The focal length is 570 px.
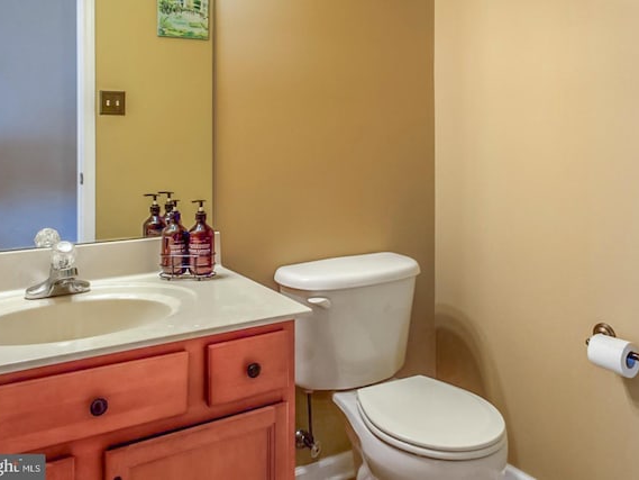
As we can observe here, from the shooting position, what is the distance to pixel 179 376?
41.8 inches

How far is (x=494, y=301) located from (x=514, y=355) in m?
0.18

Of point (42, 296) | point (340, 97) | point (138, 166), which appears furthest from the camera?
point (340, 97)

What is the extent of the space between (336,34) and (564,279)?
3.37ft

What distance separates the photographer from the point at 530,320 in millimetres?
1759

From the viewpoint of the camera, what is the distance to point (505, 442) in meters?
1.42

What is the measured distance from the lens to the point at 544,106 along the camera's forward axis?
5.45 feet

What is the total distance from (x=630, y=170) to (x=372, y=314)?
0.79 m

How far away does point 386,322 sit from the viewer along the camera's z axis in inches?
68.6

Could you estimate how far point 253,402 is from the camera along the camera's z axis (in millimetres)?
1170

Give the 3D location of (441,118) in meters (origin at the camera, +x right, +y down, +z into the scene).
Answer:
(0.44, -0.43, 2.04)

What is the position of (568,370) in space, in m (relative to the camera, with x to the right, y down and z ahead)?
(0.72, 0.38, 1.65)

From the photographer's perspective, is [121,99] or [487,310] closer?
[121,99]

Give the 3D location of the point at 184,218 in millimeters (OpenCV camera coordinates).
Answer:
(-376, -60, 1598)

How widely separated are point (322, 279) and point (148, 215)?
511 mm

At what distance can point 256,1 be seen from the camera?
1667 millimetres

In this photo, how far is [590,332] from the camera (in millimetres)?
1577

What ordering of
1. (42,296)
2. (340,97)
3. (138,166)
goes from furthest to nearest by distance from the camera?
(340,97), (138,166), (42,296)

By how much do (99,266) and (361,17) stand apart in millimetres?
1134

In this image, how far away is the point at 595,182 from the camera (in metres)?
1.53

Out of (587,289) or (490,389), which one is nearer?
(587,289)

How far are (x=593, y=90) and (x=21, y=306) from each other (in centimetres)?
151

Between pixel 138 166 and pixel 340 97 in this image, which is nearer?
pixel 138 166
